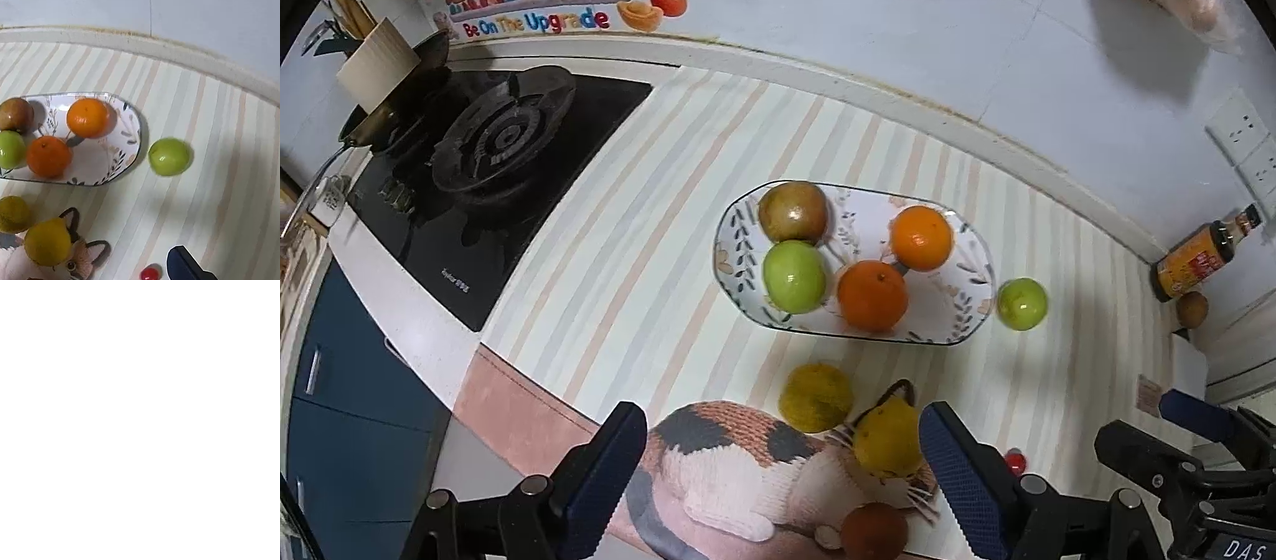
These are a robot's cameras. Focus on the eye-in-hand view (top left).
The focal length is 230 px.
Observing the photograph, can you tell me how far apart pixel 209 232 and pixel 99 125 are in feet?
0.726

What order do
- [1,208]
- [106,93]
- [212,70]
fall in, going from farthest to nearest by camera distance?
[212,70] → [106,93] → [1,208]

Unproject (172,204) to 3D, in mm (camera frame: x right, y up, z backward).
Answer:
(49, -89, -316)

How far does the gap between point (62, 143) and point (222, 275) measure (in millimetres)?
301

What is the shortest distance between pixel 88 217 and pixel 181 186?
0.474ft

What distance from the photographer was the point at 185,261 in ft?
0.304

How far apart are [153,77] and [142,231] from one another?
27.4 centimetres

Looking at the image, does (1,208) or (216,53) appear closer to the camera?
(1,208)

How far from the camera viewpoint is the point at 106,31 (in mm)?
425

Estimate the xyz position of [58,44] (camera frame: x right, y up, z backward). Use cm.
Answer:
(-17.2, 23.0, -47.2)

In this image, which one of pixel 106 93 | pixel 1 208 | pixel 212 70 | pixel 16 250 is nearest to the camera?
pixel 1 208

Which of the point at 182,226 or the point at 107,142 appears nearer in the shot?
the point at 182,226

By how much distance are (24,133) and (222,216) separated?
1.141 ft

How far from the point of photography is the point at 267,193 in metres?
0.329

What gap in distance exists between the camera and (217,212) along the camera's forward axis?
0.313 meters

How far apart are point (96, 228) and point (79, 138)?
144mm

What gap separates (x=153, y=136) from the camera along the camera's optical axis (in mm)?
365

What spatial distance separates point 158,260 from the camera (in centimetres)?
28.0

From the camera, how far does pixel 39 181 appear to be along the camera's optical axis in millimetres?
297

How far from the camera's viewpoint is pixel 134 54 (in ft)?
1.478

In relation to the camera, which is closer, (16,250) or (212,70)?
(16,250)

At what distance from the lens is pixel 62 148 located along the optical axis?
299 millimetres

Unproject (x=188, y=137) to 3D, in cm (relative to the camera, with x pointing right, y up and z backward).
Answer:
(8.0, 0.6, -36.5)
